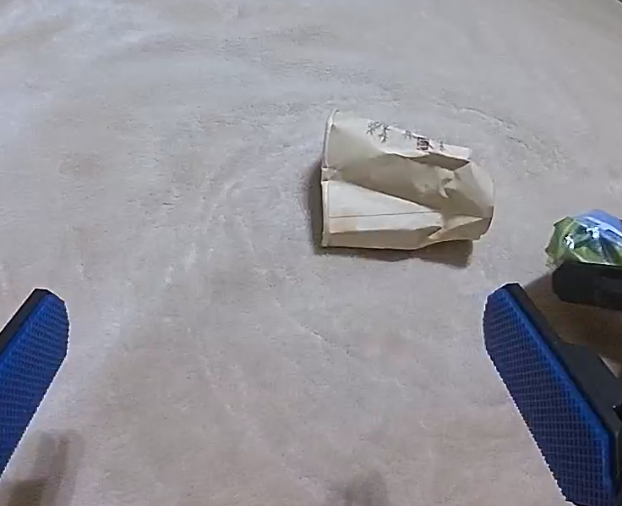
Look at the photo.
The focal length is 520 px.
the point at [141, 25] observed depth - 32 cm
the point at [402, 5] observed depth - 46 cm
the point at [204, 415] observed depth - 18 cm
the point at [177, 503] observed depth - 15 cm
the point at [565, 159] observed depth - 35 cm
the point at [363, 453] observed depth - 18 cm
